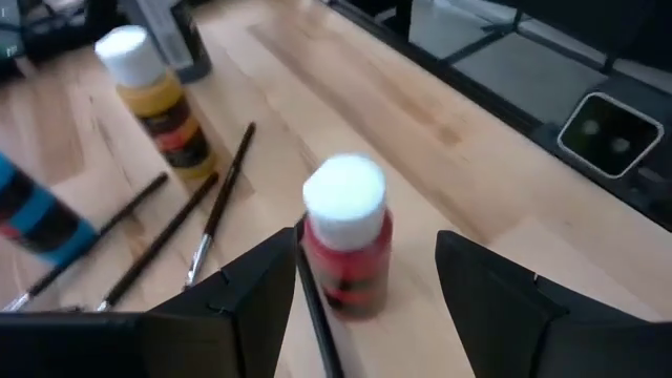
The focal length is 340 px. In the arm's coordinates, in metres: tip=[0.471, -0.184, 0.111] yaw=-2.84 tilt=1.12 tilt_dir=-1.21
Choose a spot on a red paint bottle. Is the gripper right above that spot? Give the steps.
Red paint bottle: at (347, 261)
Spot straight below the gripper: (378, 350)
Offset right in the picture ≈ -0.008 m
Offset up in the picture ≈ 0.007 m
Picture right, in the arm's axes = (cos(yaw), sin(yaw)) = (cos(-2.84), sin(-2.84)) = (-0.955, -0.297)
Picture up, in the arm's axes = (-sin(yaw), cos(yaw)) = (0.297, -0.955)
Move = offset right * picture right + offset up * picture up = -0.008 * (-0.955, -0.297) + 0.007 * (0.297, -0.955) = (0.010, -0.004) m
Target = tip + move = (0.471, -0.184) + (0.010, -0.004) = (0.481, -0.188) m
Distance to move = sqrt(0.010^2 + (-0.004)^2) = 0.011 m
Lined up (within 0.02 m)? 0.011 < 0.02, so yes
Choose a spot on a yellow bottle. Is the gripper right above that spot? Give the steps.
Yellow bottle: at (158, 105)
Spot straight below the gripper: (378, 350)
Offset right in the picture ≈ -0.120 m
Offset up in the picture ≈ 0.116 m
Picture right, in the arm's axes = (cos(yaw), sin(yaw)) = (cos(-2.84), sin(-2.84)) = (-0.955, -0.297)
Picture up, in the arm's axes = (-sin(yaw), cos(yaw)) = (0.297, -0.955)
Move = offset right * picture right + offset up * picture up = -0.120 * (-0.955, -0.297) + 0.116 * (0.297, -0.955) = (0.149, -0.075) m
Target = tip + move = (0.471, -0.184) + (0.149, -0.075) = (0.620, -0.259) m
Distance to move = sqrt(0.149^2 + (-0.075)^2) = 0.167 m
Lined up (within 0.02 m)? 0.167 >= 0.02, so no
